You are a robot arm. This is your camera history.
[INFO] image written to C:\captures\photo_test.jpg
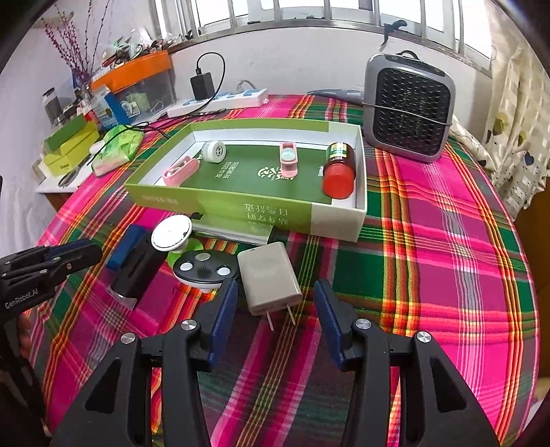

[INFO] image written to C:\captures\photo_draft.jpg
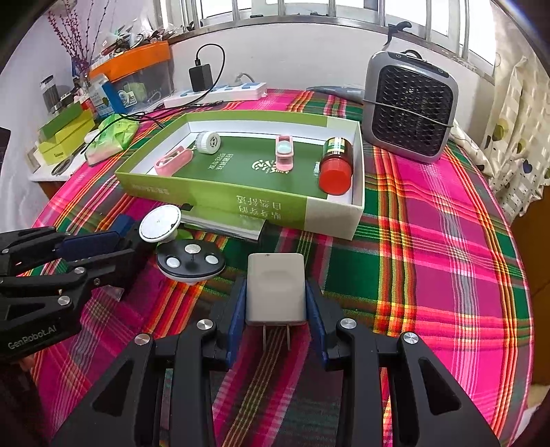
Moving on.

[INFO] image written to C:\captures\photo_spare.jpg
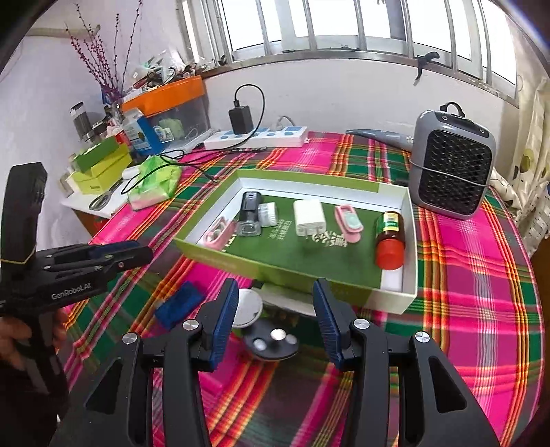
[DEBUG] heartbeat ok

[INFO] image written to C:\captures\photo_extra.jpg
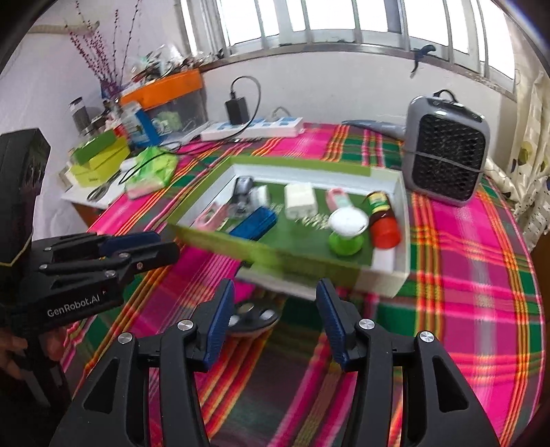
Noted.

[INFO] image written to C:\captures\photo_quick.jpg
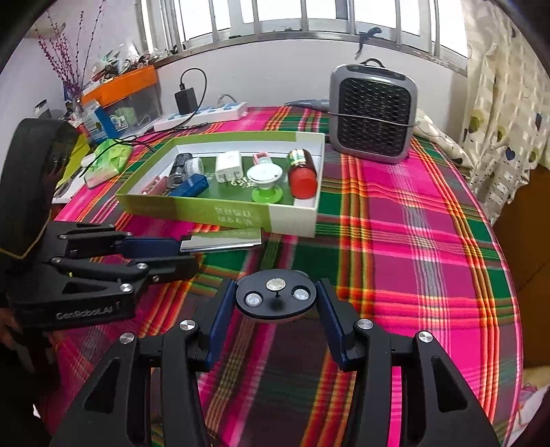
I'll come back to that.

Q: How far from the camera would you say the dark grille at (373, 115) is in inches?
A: ~8 inches
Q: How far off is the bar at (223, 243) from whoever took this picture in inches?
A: ~7 inches
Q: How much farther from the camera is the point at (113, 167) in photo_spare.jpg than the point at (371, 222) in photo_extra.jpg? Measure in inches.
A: 11 inches
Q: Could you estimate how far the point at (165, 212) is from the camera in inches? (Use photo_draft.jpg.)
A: ~5 inches
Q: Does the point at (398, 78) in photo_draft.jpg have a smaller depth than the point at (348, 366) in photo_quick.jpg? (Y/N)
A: N
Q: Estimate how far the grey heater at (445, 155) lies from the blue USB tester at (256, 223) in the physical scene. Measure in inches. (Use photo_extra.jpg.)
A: ~9 inches
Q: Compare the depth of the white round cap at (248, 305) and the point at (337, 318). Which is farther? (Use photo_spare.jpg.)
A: The white round cap at (248, 305)
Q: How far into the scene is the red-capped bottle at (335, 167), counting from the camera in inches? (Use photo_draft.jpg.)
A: ~6 inches
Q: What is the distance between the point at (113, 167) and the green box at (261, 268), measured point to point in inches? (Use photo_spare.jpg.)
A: ~23 inches
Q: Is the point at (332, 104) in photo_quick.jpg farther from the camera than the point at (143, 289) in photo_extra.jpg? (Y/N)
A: Y
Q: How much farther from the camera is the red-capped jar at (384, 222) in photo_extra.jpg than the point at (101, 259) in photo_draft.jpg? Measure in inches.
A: 3 inches
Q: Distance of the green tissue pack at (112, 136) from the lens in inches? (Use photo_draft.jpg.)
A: ~10 inches
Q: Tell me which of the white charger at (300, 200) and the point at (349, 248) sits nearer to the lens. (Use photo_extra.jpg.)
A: The point at (349, 248)
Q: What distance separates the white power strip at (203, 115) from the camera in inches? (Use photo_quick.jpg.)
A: ~16 inches
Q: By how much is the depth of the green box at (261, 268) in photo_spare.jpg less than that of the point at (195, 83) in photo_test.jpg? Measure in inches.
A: 8 inches
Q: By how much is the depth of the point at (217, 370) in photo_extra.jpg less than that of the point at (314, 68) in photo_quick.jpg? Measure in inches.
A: 13 inches
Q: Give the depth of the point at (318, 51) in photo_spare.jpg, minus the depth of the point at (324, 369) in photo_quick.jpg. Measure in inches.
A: 12 inches
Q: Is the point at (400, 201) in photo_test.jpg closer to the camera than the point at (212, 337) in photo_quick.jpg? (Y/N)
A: N
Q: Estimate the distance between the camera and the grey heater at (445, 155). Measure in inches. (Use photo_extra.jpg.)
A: ~7 inches
